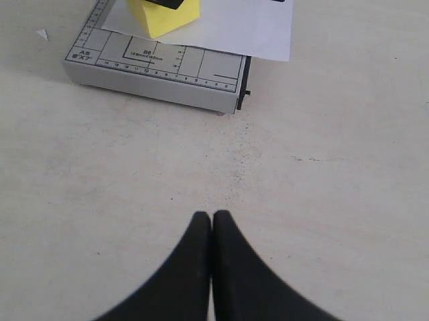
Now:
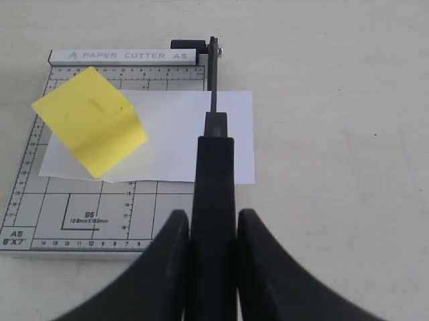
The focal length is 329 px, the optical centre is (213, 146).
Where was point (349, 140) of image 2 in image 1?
[372, 58]
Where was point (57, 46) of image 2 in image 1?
out of view
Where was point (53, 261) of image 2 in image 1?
[106, 93]
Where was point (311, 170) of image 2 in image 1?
[335, 73]
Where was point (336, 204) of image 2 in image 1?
[353, 99]
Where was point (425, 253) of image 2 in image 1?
[424, 146]
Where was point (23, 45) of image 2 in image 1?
out of view
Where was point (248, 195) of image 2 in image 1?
[278, 80]
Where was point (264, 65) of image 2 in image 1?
out of view
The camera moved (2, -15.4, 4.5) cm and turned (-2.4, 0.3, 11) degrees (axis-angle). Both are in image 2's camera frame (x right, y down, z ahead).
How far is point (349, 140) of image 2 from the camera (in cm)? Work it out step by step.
Match in image 1: (372, 58)
Lens distortion: small
Corrected for the turn = (372, 58) rotated by (2.4, -0.3, -11) degrees = (351, 14)
Disparity in y = 14 - 140 = -126 px
Pixels from centre = 14 - 146 = -132 px
Depth = (focal length * move down - pixels from centre * move ahead) / disparity = (329 * (-15.4) - (-132) * 4.5) / (-126) = (-5066.6 - (-594)) / (-126) = -4472.6 / (-126) = 35.5 cm
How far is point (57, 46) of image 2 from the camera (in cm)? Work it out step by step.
Match in image 1: out of view, so can't triangulate
Estimated depth: about 43.6 cm
